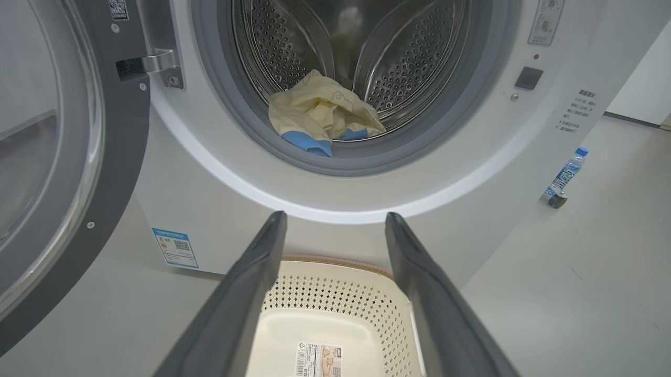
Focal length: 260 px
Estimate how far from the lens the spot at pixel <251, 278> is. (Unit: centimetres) Roughly 7.6 cm.
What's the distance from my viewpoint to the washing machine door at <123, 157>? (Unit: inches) It's roughly 10.1 in from the lens.
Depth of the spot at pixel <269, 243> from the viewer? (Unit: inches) Depth: 3.5 in.
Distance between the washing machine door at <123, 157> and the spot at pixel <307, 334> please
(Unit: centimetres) Just about 40.2 cm.
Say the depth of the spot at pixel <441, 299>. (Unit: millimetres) Approximately 65 mm.
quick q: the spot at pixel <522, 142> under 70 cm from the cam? yep
